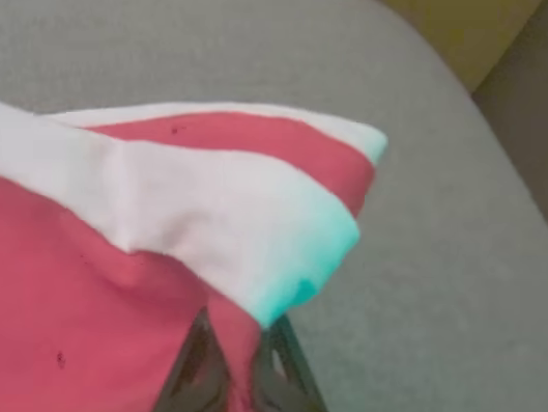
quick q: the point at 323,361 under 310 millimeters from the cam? Yes.
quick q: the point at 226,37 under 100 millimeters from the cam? No.
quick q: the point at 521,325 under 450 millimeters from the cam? Yes.
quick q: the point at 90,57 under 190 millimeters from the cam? No.
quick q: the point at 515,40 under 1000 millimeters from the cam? Yes.
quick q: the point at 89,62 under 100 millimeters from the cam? No.
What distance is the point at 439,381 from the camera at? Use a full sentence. The camera sees the point at 439,381 at a depth of 188 millimeters.
